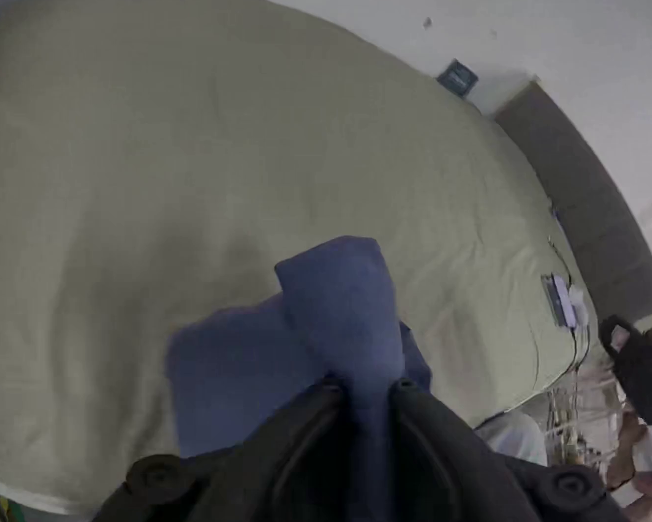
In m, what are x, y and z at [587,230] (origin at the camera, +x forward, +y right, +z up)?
(0.676, 0.895, 0.103)

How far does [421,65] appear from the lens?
3.115ft

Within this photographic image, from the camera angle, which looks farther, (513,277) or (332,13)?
(332,13)

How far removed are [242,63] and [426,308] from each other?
0.495 meters

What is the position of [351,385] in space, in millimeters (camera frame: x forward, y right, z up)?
(98, 8, -46)

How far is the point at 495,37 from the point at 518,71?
24.8cm

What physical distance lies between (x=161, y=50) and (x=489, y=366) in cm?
73.1

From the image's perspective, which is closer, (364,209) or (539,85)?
(364,209)

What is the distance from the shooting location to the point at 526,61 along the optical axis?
84.2 centimetres

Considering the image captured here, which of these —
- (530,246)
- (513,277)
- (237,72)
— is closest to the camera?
(237,72)

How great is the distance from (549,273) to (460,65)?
3.163ft

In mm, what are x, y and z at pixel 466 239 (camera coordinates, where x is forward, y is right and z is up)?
(460, 251, 38)

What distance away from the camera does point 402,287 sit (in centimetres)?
34.2

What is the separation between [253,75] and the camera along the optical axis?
0.392 metres

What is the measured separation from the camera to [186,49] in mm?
353

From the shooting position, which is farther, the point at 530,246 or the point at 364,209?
the point at 530,246

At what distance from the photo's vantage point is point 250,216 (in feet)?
0.939

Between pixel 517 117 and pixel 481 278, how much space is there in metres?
1.042

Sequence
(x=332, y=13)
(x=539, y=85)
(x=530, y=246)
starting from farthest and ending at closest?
(x=539, y=85), (x=332, y=13), (x=530, y=246)

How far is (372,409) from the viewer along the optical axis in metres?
0.091

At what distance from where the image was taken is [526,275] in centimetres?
52.8

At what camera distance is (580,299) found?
1.986 feet

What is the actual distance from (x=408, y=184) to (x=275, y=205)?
25.0 centimetres
